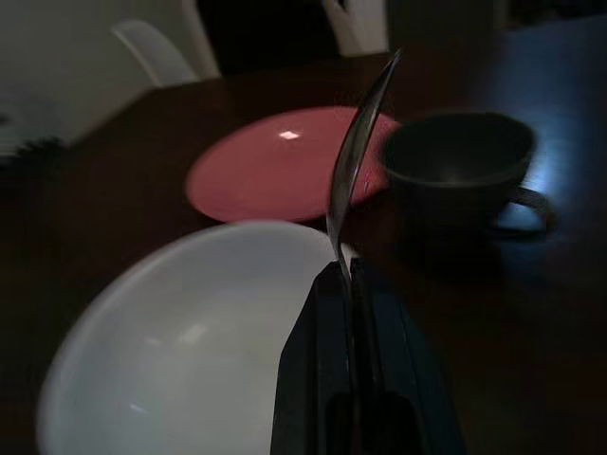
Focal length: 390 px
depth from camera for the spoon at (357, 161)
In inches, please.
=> It's roughly 3.9 in from the lens.
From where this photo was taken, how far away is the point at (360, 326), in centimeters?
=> That's 7.8 cm.
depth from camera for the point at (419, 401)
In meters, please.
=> The depth is 0.064 m.
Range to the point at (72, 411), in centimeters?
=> Its depth is about 19.1 cm.
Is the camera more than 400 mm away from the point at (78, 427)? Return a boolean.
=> false
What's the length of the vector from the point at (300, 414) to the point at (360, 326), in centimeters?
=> My estimate is 2.2 cm.
